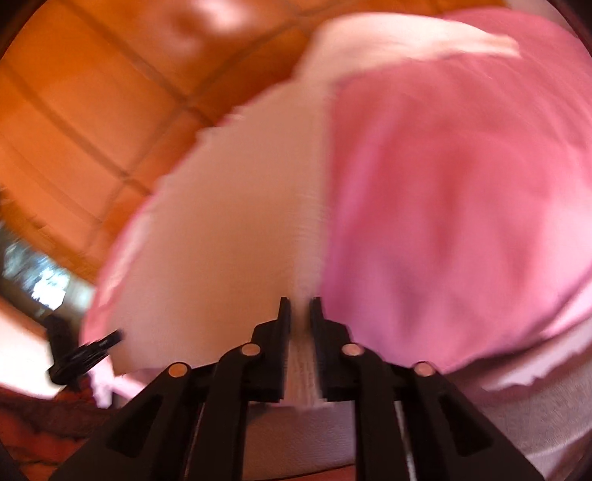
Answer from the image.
> What's the depth of point (152, 184) in this frame? Reply in plain English.
Depth: 0.757 m.
> From this vantage point, how far off is point (276, 346)? Reply in plain English.
That's 0.083 m.
> Determine whether point (228, 232) or point (101, 188) is closer to the camera. Reply in plain English.
Point (228, 232).
> camera to point (328, 358) distance pls
Reply in plain English.
The camera is 0.077 m from point (328, 358).
